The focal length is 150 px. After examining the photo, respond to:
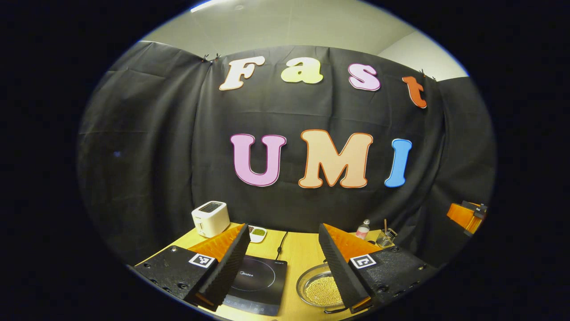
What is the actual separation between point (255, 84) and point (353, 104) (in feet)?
1.623

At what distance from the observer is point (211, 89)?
664 millimetres

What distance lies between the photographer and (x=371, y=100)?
55.0 cm

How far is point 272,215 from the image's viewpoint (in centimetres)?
68.1

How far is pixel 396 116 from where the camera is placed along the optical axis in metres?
0.535

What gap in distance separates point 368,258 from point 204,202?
2.830ft

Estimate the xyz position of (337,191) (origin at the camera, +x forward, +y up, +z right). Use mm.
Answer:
(623, -144, 241)

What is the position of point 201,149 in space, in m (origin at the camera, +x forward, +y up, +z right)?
(0.701, 0.097, -0.475)

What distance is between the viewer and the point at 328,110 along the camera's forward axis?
572mm

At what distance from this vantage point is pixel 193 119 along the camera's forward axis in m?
0.697

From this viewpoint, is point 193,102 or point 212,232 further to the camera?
point 193,102

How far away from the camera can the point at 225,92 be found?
651 millimetres

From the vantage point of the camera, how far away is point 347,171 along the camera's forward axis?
59.2cm

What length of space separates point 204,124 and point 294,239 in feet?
2.835

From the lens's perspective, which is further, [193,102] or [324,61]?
[193,102]

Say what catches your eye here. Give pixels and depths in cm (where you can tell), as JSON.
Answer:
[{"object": "white toaster", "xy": [209, 217], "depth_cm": 52.6}, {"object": "shallow metal pot", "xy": [318, 290]}, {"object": "wire holder", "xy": [385, 236]}, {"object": "wooden table", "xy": [300, 253], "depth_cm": 51.4}, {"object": "small dish", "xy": [257, 232], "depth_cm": 65.0}, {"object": "black induction cooktop", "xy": [258, 280]}]

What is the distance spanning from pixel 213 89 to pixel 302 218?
961mm
